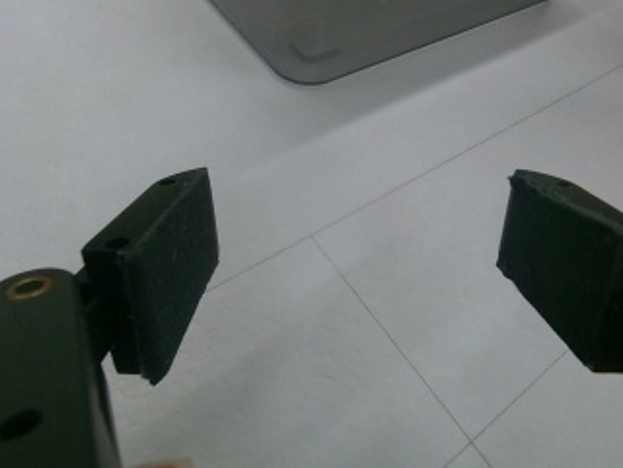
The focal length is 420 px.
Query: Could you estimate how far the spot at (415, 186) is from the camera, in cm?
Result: 19
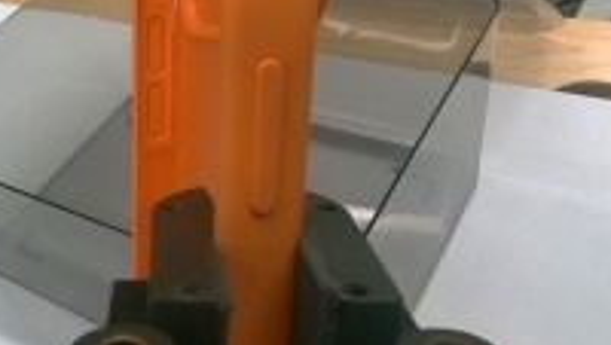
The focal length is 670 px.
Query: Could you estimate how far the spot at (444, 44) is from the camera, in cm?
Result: 35
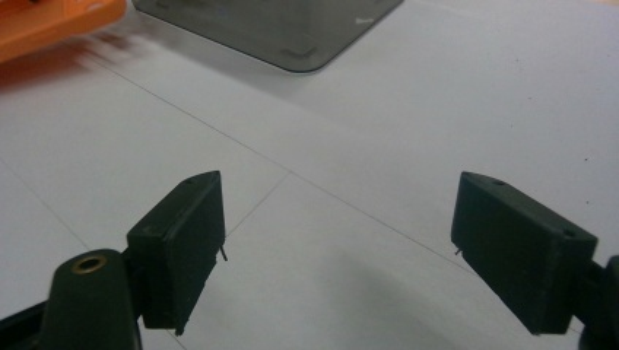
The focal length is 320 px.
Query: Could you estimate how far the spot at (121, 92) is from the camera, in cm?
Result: 23
